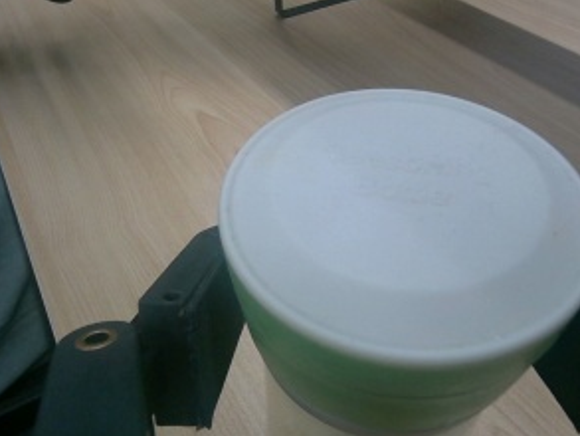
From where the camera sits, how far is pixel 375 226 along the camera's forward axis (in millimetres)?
64

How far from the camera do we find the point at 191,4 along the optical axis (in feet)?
1.447

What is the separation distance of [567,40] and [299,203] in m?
0.394

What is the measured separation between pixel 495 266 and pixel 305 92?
0.895 feet

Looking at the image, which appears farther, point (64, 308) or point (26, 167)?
point (26, 167)

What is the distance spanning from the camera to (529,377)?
159mm

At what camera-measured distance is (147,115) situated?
1.005 ft

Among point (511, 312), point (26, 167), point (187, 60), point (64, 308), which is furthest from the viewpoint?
point (187, 60)

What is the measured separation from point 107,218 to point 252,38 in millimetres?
223

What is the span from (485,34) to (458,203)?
0.368m

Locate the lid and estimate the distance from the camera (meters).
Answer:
[408, 213], 0.066 meters

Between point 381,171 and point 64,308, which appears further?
point 64,308

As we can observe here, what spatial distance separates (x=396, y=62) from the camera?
33.9 centimetres

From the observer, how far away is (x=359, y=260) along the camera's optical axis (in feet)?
0.199

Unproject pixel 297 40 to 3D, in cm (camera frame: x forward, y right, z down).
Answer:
(37.6, 0.8, -15.4)

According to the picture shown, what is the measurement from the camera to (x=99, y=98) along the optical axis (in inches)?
12.77

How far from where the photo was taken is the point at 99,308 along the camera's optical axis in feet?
0.651

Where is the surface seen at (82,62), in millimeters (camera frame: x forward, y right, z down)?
(362, -164, -124)
